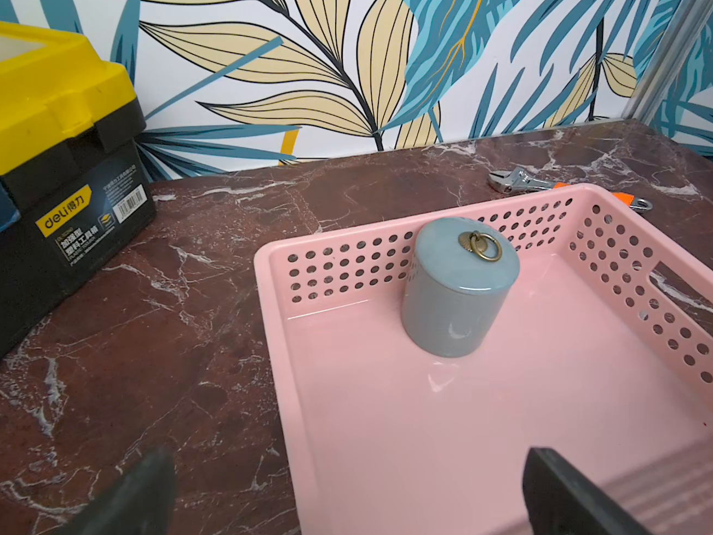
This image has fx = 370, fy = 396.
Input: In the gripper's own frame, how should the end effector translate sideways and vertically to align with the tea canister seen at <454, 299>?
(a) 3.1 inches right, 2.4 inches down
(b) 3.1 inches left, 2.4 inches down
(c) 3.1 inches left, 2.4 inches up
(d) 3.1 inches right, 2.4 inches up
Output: (a)
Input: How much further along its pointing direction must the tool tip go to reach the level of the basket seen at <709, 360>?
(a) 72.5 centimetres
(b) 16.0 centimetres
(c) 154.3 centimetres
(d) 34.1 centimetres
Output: (b)
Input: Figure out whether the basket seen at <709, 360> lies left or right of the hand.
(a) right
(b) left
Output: (a)
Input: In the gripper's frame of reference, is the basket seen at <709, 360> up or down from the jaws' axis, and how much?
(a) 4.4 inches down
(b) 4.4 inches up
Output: (a)
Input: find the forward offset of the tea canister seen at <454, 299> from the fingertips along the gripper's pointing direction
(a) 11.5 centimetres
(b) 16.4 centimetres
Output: (b)
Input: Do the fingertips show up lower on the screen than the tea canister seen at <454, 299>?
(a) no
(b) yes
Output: (b)
